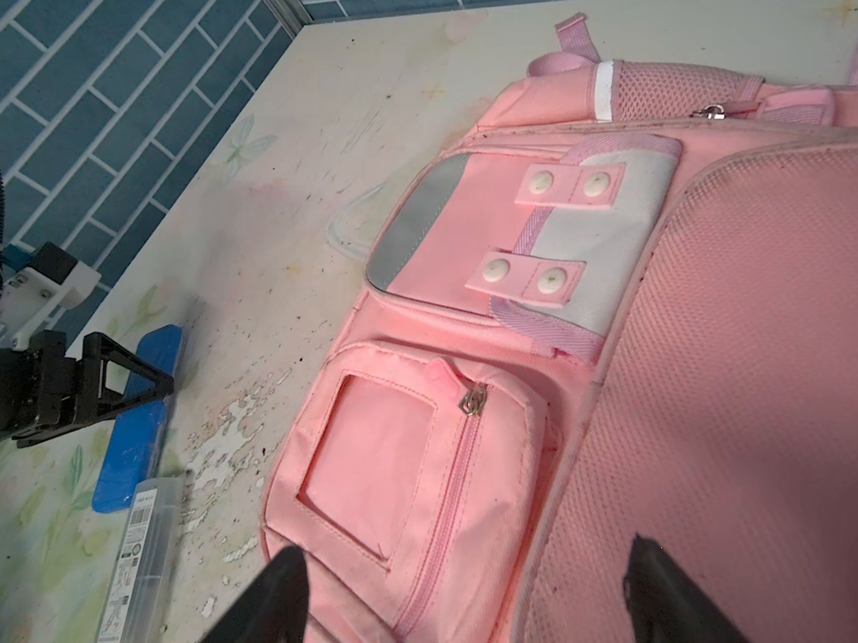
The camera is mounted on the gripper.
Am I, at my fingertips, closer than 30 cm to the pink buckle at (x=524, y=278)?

yes

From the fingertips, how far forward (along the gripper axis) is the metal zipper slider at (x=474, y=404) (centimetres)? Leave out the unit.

10.4

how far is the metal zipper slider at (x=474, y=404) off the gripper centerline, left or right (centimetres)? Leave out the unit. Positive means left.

-0.7

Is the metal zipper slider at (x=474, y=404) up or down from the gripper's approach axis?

down

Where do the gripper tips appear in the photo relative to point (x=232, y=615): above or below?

above

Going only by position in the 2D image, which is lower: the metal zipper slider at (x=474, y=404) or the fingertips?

the fingertips

